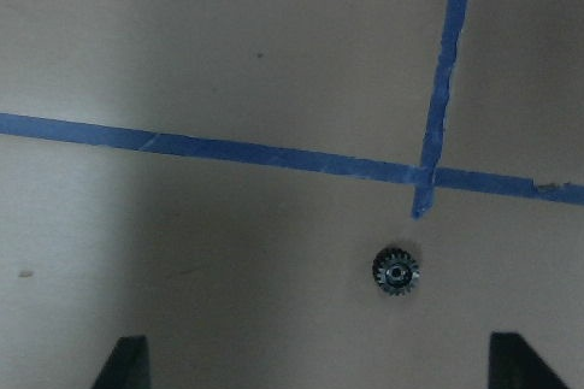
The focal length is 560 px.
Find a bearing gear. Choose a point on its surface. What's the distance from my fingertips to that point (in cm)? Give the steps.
Where the fingertips would meet: at (315, 347), depth ≈ 16.0 cm
Bearing gear: at (395, 267), depth ≈ 28.2 cm
Ahead = object depth - fingertip depth = 28.2 - 16.0 = 12.2 cm
Right of the fingertips ≈ 5.0 cm
Down from the fingertips ≈ 0.4 cm
Total distance = √(ahead² + right² + down²) = √(12.2² + 5.0² + 0.4²) = 13.2 cm
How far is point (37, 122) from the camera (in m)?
0.273
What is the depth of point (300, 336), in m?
0.288
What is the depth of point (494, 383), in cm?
14.1
